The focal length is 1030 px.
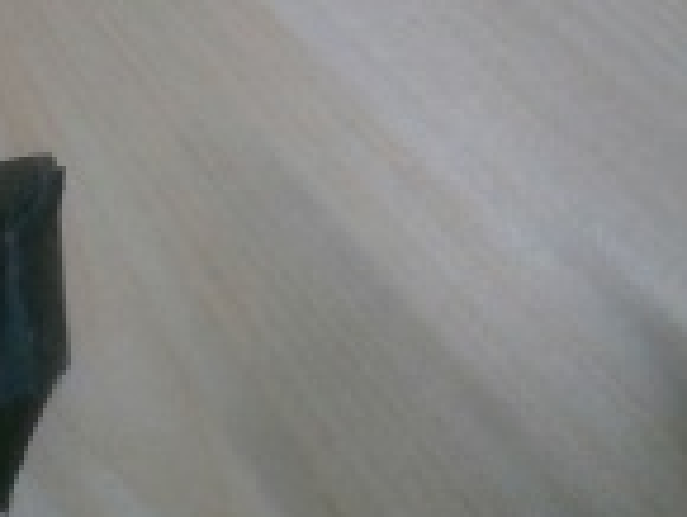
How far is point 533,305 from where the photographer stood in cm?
12.7

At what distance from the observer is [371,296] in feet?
0.425

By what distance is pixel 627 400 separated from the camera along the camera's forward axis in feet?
0.401

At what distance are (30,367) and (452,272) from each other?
58 millimetres

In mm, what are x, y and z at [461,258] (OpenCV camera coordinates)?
(15, 0, 130)

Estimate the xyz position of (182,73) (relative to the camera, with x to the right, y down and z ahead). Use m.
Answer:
(-0.023, -0.026, 0.143)

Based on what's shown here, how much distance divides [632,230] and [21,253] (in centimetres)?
7.6

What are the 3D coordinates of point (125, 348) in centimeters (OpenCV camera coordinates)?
(-2.8, 1.1, 13.1)

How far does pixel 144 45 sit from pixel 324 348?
52mm

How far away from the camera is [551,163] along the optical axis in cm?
13.2

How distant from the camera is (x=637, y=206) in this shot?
0.129 meters

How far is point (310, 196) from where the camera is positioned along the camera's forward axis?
0.135m

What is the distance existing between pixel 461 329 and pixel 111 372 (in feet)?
0.144

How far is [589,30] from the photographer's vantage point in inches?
5.43

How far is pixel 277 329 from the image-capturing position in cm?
13.0

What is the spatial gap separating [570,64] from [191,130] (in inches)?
2.04

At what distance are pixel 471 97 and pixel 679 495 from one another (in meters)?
0.055

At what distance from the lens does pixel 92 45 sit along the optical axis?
147 millimetres

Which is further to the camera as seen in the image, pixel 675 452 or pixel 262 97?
pixel 262 97
